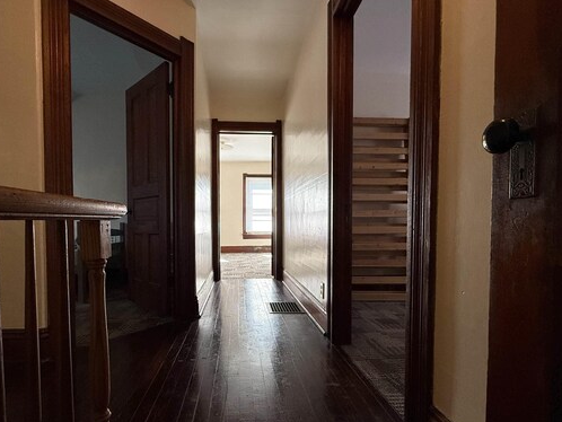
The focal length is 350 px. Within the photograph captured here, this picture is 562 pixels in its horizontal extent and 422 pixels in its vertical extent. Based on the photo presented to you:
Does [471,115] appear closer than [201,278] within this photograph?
Yes

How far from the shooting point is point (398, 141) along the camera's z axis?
3.83 metres

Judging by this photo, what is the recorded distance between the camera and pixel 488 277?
0.92 meters

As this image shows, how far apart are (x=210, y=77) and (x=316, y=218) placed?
2.55 m

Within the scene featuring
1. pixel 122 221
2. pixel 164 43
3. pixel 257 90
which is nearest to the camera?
pixel 164 43

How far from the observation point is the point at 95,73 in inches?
154

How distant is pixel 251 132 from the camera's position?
5072 mm

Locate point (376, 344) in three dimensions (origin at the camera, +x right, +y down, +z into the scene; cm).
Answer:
(61, 87, 224)

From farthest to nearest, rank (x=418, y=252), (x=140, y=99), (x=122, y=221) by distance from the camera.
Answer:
(x=122, y=221), (x=140, y=99), (x=418, y=252)

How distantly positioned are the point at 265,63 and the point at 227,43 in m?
0.60

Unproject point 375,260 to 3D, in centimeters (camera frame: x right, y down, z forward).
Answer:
(95, 51, 358)

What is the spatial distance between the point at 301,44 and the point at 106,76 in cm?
226

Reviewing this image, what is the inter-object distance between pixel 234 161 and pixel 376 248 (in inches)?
278

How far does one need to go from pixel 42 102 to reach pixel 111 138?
235 centimetres

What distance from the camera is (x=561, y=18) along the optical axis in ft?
1.84

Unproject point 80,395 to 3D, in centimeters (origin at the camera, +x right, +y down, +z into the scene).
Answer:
(-94, 86, 150)

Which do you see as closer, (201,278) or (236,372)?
(236,372)

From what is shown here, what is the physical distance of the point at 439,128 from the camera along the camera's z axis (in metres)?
1.15

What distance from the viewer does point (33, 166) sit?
1.84 m

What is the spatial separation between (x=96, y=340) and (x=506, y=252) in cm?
92

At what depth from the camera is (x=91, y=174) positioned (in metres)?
4.08

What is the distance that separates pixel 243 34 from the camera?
3391mm

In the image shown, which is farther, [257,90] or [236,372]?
[257,90]
